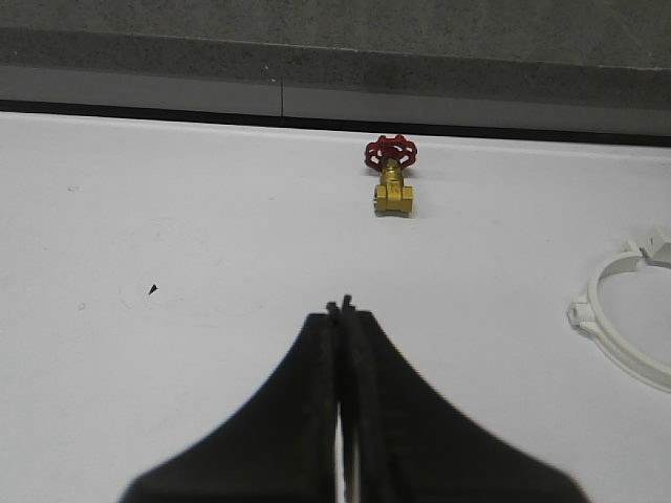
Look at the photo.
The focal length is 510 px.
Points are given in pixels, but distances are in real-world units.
> Report the point-to-point distance between the point at (29, 285) and the point at (567, 447). Tell me briefly.
About 40.4 cm apart.
> what is distance of the point at (178, 458) to the camera
Answer in a sentence.
It's 6.2 cm away.
> Give me the depth of the point at (512, 143). Tell me briefly.
Maybe 57.3 cm.
> Tell me how far into the scene the point at (29, 285) sits, measured from the camera. Tell me briefly.
40.1 cm.
> From where this photo was taken, how far away is the point at (567, 447)? Answer in a sentence.
Its depth is about 33.6 cm.
> What's the distance from my viewpoint to the point at (86, 376)? Tell me briefly.
35.2 cm, roughly.
> Tell me the distance from the viewpoint to the point at (381, 291). Tell me briefly.
Looks like 41.9 cm.
